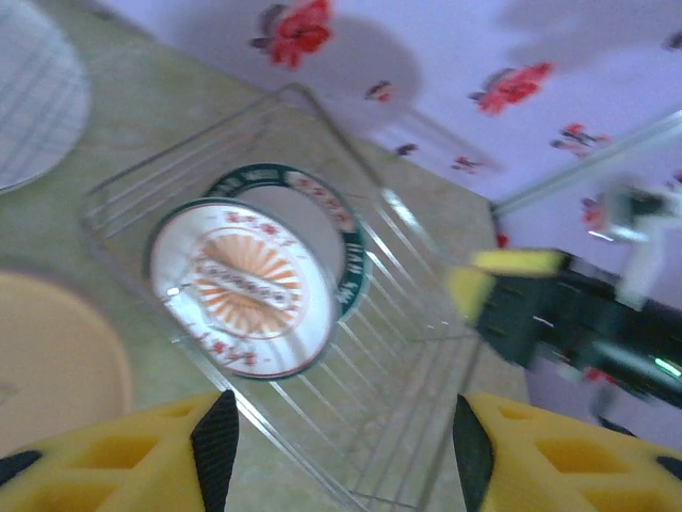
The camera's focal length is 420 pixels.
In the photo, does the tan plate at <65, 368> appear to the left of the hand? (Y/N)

Y

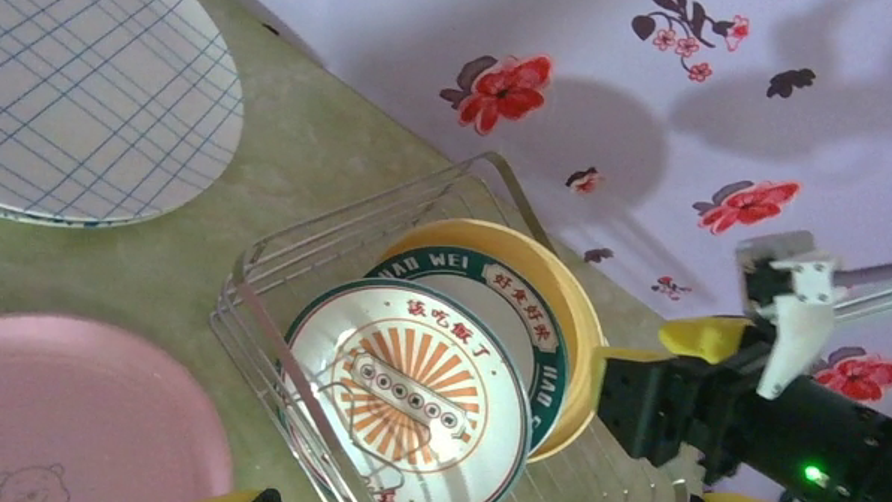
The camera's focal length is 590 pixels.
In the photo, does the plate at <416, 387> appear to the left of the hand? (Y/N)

Y

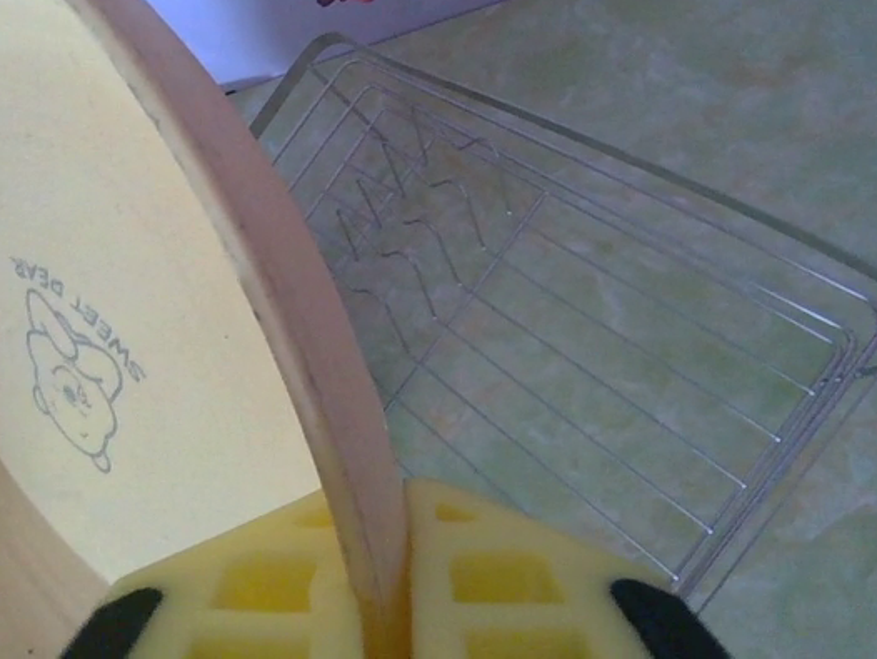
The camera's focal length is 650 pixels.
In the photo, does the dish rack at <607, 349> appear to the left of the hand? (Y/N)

N

